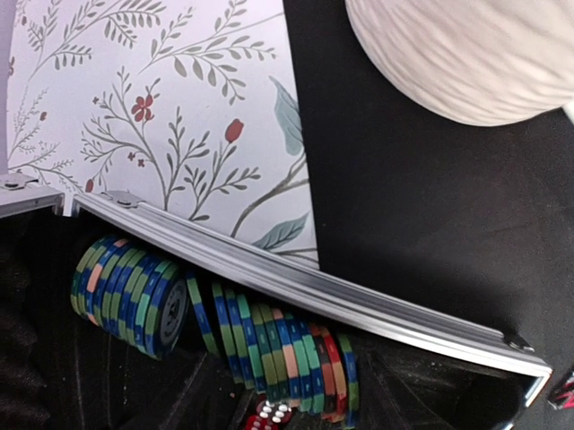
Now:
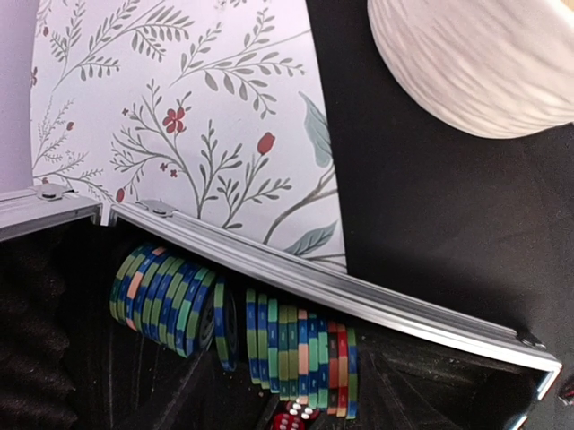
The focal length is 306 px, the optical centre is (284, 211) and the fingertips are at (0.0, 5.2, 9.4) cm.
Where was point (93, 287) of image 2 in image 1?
[57, 280]
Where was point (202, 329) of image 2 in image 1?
[163, 325]
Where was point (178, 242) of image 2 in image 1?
[142, 236]
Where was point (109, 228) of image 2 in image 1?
[72, 219]
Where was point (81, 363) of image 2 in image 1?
[49, 359]
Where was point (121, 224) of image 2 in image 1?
[83, 215]
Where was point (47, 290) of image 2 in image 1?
[13, 283]
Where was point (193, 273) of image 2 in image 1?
[153, 266]
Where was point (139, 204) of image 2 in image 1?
[104, 195]
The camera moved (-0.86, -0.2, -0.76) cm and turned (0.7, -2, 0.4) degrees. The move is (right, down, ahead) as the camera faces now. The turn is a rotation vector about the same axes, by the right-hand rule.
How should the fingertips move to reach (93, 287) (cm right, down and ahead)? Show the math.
Same point in image 1: (57, 280)
Lens distortion: too large to triangulate
Depth by eye: about 11.0 cm
Right of the camera: about -8.1 cm
Down from the camera: about 3.2 cm
From the fingertips = (right, down, depth) - fingertips = (-8.1, 3.2, 11.0) - (0.0, 5.2, 9.4) = (-8.1, -2.0, 1.6) cm
Would the fingertips close on that exact spot? no
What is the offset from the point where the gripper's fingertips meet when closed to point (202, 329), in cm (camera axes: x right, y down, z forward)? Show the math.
Same point in image 1: (163, 325)
Lens distortion: too large to triangulate
Depth by eye: about 10.2 cm
Right of the camera: about -3.0 cm
Down from the camera: about 4.3 cm
From the fingertips = (right, down, depth) - fingertips = (-3.0, 4.3, 10.2) - (0.0, 5.2, 9.4) = (-3.0, -0.9, 0.8) cm
Would the fingertips close on that exact spot? maybe
